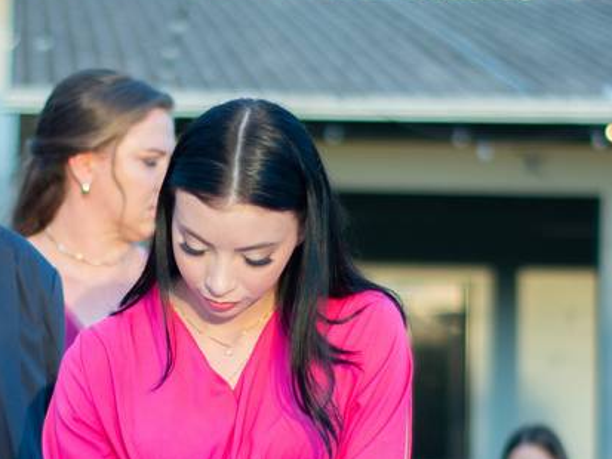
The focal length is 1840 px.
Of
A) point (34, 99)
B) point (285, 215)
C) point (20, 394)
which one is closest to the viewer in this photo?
point (285, 215)

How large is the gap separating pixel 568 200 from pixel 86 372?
12640 millimetres

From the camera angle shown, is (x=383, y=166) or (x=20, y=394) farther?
(x=383, y=166)

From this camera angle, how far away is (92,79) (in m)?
4.16

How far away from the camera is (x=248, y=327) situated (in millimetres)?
2950

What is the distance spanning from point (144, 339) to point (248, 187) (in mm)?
336

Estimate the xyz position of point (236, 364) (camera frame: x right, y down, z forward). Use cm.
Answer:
(-11, 22, 292)

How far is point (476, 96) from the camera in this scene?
11.5 metres

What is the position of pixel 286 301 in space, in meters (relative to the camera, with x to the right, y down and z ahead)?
(-0.03, 0.12, 2.95)

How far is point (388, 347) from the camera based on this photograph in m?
2.92

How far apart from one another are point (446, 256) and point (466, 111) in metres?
4.15

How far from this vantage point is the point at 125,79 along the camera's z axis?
4194mm

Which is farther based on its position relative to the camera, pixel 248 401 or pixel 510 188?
pixel 510 188

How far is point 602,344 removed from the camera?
1229cm

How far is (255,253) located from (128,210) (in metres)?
1.38

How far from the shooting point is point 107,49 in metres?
12.5

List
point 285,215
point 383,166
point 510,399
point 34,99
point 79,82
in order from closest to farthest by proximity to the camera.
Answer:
point 285,215, point 79,82, point 34,99, point 383,166, point 510,399

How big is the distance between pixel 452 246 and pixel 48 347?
12117 mm

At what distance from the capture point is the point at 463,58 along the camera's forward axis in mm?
12613

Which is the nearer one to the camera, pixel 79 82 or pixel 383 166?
pixel 79 82

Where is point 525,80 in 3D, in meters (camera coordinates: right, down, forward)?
(1.41, -0.96, 11.96)

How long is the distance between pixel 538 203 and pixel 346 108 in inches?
173

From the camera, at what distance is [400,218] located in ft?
50.6
